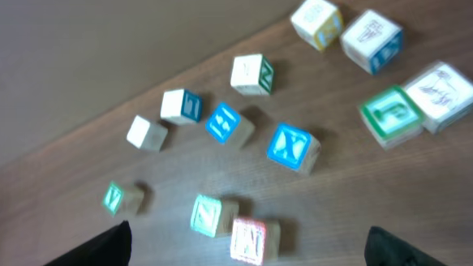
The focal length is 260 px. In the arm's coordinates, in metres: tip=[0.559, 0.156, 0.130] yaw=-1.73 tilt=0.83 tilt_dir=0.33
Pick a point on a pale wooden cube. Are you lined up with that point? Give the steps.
Pale wooden cube: at (446, 95)
Going straight down, the gripper lands at: (326, 227)
Gap right in the picture ≈ 0.089 m
Gap up in the picture ≈ 0.082 m
Picture right, in the arm's axes = (cos(yaw), sin(yaw)) = (cos(-1.73), sin(-1.73)) = (-0.159, -0.987)
Picture up, in the arm's axes = (-sin(yaw), cos(yaw)) = (0.987, -0.159)
Move = gap right · picture right + gap up · picture up = 0.089 · (-0.159, -0.987) + 0.082 · (0.987, -0.159) = (0.067, -0.101) m
New position = tip + move = (0.559, 0.156) + (0.067, -0.101) = (0.626, 0.055) m
Distance to move = √(0.067² + (-0.101)²) = 0.121 m
Lined up (within 0.02 m)? 0.121 ≥ 0.02, so no
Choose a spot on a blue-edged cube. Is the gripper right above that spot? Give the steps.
Blue-edged cube: at (294, 148)
Going straight down, the gripper lands at: (326, 227)
Gap right in the picture ≈ -0.013 m
Gap up in the picture ≈ 0.060 m
Picture right, in the arm's axes = (cos(yaw), sin(yaw)) = (cos(-1.73), sin(-1.73)) = (-0.159, -0.987)
Picture up, in the arm's axes = (-sin(yaw), cos(yaw)) = (0.987, -0.159)
Move = gap right · picture right + gap up · picture up = -0.013 · (-0.159, -0.987) + 0.060 · (0.987, -0.159) = (0.061, 0.003) m
New position = tip + move = (0.559, 0.156) + (0.061, 0.003) = (0.620, 0.159) m
Distance to move = √(0.061² + 0.003²) = 0.061 m
Lined up (within 0.02 m)? 0.061 ≥ 0.02, so no
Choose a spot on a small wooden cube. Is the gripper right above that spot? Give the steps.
Small wooden cube: at (215, 212)
Going straight down, the gripper lands at: (326, 227)
Gap right in the picture ≈ -0.088 m
Gap up in the picture ≈ 0.012 m
Picture right, in the arm's axes = (cos(yaw), sin(yaw)) = (cos(-1.73), sin(-1.73)) = (-0.159, -0.987)
Picture up, in the arm's axes = (-sin(yaw), cos(yaw)) = (0.987, -0.159)
Move = gap right · picture right + gap up · picture up = -0.088 · (-0.159, -0.987) + 0.012 · (0.987, -0.159) = (0.026, 0.085) m
New position = tip + move = (0.559, 0.156) + (0.026, 0.085) = (0.585, 0.241) m
Distance to move = √(0.026² + 0.085²) = 0.089 m
Lined up (within 0.02 m)? 0.089 ≥ 0.02, so no
